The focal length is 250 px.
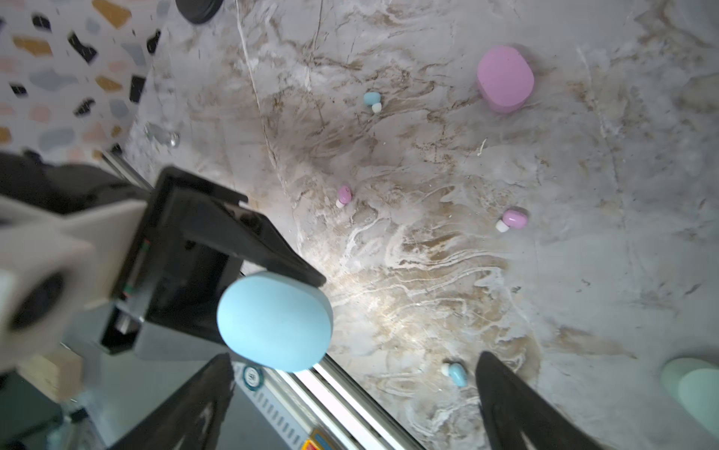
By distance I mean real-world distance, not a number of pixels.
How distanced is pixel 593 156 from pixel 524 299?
14.5 cm

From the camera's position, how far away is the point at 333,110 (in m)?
0.344

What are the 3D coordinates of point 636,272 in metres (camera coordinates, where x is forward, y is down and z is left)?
(0.226, 0.042, -0.255)

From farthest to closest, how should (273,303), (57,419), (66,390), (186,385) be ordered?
1. (57,419)
2. (66,390)
3. (273,303)
4. (186,385)

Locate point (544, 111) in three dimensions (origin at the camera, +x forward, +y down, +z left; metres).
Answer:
(0.254, -0.105, -0.193)

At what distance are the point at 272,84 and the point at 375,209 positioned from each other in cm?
24.5

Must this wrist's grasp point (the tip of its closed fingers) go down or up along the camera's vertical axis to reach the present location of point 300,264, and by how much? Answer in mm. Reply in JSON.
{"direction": "up", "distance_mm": 28}

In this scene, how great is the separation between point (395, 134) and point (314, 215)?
0.484 ft

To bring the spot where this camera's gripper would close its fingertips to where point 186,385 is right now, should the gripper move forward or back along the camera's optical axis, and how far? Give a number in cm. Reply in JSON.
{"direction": "back", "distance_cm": 1.9}

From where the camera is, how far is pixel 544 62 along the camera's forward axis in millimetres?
254

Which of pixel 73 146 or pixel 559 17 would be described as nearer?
pixel 559 17

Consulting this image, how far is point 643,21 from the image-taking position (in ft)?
0.744

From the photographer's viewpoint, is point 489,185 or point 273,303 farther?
point 489,185

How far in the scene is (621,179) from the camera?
231 mm

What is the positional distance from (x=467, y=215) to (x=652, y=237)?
15.2cm

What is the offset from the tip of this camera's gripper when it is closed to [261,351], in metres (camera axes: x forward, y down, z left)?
(0.033, 0.011, 0.046)

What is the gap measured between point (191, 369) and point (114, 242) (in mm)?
434

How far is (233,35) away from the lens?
41.6 centimetres

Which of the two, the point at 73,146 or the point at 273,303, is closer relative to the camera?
the point at 273,303

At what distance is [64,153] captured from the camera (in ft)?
1.688

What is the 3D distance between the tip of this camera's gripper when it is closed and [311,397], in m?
0.318

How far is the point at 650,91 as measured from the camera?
0.224m

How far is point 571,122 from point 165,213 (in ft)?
1.132

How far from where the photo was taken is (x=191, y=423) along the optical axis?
72mm

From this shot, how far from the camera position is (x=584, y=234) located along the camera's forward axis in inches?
9.48

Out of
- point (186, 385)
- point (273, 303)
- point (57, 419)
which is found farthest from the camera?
point (57, 419)

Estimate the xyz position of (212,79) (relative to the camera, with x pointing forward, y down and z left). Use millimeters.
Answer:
(433, -232, 246)
